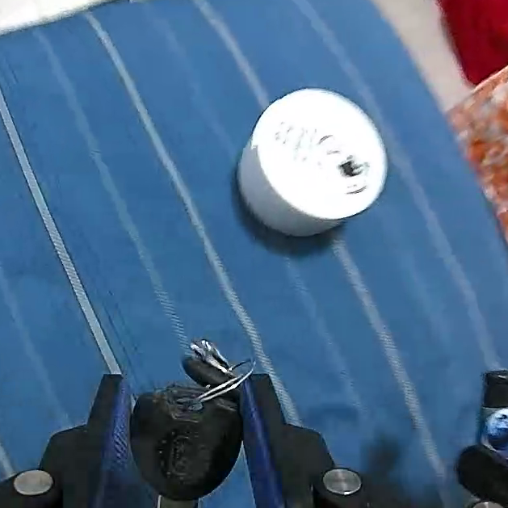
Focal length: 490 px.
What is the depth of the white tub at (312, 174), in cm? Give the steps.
Physical size ≈ 6.6 cm
Edges: (273, 102), (342, 223)
Apparent size = sqrt((342 - 273)^2 + (223 - 102)^2) = 139 px
Distance from the camera = focal length * physical size / apparent size = 490 * 6.6 / 139 = 23.3 cm
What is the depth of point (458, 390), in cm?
25.0
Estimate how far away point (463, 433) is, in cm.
24.5
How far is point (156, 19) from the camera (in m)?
0.268
